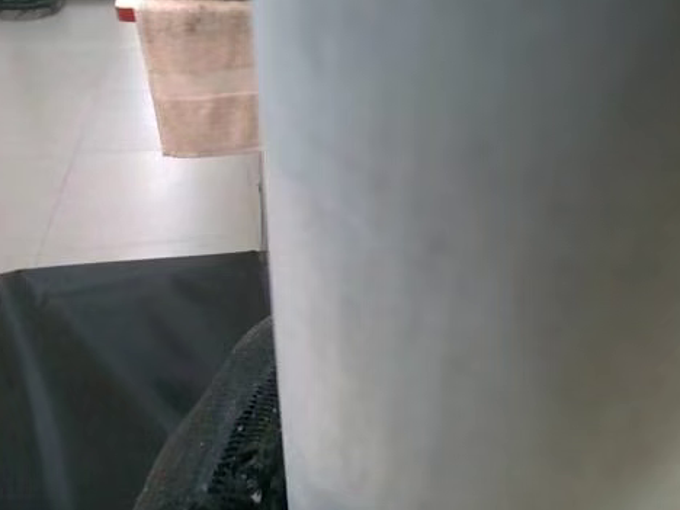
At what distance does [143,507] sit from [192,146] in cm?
65.5

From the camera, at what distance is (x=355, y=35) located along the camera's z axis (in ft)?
0.132

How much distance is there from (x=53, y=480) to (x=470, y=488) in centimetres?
25.0

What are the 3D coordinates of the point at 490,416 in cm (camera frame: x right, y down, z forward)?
(1.3, 1.4, 5.1)

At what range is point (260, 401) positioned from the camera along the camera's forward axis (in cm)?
6.7

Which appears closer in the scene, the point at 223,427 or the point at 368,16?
the point at 368,16

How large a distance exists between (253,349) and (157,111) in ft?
2.051

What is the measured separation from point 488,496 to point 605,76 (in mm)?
39

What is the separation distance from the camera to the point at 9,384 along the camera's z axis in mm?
291

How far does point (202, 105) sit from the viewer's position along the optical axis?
65.5 centimetres

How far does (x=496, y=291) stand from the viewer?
0.150 ft

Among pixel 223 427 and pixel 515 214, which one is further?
pixel 223 427

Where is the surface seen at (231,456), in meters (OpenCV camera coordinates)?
(-0.012, 0.022, 0.064)

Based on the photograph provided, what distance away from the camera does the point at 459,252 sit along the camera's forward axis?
45 mm

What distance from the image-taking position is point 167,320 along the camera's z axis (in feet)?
1.085

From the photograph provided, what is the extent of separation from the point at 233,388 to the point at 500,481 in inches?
1.24

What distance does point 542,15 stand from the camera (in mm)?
37

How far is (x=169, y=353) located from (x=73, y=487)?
7.9 centimetres

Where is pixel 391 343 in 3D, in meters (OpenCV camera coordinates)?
(0.004, 0.008, 0.051)

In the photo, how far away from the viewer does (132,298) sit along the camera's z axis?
1.122ft
